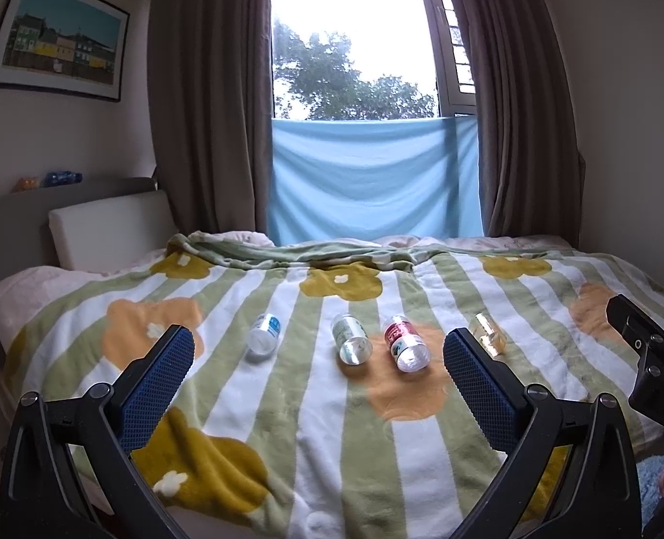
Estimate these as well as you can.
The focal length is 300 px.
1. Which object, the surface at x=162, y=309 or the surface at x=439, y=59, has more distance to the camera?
The surface at x=439, y=59.
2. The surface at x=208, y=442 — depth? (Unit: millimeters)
324 millimetres.
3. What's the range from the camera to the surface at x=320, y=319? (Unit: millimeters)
705 millimetres.
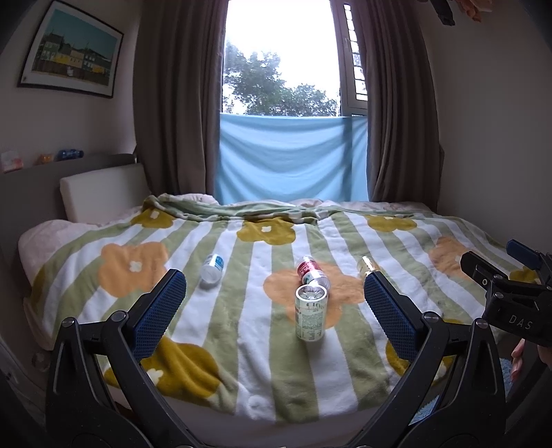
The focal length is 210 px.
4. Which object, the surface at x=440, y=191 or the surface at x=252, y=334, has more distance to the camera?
The surface at x=440, y=191.
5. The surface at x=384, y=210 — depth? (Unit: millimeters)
1131 millimetres.
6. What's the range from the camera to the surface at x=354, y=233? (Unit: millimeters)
810 millimetres.
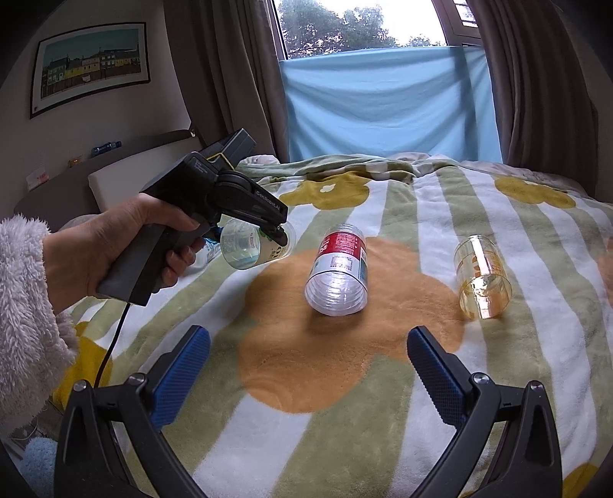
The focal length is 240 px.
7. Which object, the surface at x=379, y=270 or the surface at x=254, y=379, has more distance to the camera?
The surface at x=379, y=270.
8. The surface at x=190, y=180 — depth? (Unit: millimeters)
164 millimetres.
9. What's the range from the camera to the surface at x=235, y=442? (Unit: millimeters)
142 millimetres.
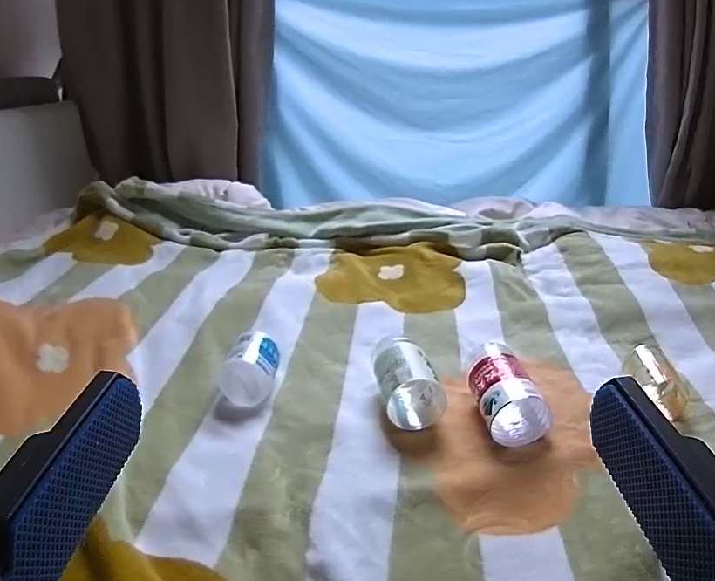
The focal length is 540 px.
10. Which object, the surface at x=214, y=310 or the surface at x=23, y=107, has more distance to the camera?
The surface at x=23, y=107.
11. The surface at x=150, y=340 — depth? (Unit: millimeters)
681 millimetres.
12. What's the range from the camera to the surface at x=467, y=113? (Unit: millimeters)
1354 millimetres.
